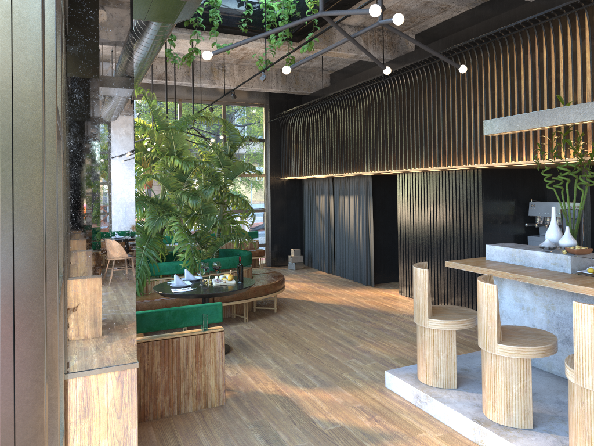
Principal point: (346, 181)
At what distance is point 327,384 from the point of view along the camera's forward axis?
4735 mm

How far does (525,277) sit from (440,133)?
118 inches

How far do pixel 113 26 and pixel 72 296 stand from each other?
5.20ft

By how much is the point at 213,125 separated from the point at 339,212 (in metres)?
3.58

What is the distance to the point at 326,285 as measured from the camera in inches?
376

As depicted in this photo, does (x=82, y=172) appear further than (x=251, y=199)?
No

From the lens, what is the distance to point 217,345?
430 cm

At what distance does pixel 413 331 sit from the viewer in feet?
21.0

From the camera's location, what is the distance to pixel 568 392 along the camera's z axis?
3.12 meters

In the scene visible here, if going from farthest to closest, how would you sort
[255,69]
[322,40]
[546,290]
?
[255,69] > [322,40] > [546,290]

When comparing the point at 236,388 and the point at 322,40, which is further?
the point at 322,40

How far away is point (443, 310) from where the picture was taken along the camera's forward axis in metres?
4.51

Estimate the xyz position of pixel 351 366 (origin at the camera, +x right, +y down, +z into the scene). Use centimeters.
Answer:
(6, 186, 520)

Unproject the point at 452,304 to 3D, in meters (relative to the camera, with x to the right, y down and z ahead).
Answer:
(1.53, 1.75, 7.40)

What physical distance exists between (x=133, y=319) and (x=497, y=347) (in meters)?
2.38

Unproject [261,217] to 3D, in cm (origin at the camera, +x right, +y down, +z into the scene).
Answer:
(-197, 83, 1203)

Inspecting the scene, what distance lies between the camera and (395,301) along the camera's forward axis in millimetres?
8100

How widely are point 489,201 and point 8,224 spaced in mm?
6423

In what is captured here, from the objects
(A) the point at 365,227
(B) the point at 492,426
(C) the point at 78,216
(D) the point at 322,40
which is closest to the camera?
(C) the point at 78,216

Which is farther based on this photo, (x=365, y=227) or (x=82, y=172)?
(x=365, y=227)

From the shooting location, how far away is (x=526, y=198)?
23.7ft

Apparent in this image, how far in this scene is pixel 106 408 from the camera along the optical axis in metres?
2.99

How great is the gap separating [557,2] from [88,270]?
17.7ft
